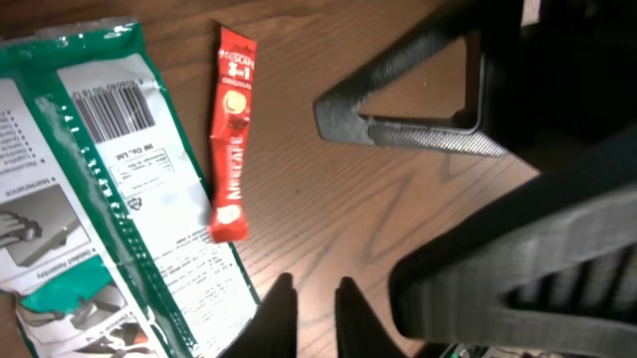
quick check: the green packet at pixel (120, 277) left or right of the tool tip Easy: left.
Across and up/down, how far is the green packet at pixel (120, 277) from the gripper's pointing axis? Go 127 millimetres to the left and 74 millimetres down.
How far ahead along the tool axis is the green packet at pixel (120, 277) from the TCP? That'd be 84 millimetres.
